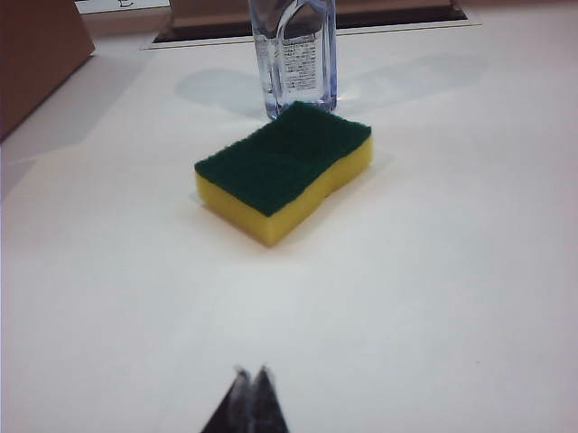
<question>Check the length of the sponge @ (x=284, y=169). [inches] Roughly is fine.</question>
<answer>4 inches, roughly.</answer>
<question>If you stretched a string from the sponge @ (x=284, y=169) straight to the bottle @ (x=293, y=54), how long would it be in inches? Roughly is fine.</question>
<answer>I get 4 inches.</answer>
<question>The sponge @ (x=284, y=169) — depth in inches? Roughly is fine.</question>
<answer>10 inches or so.</answer>
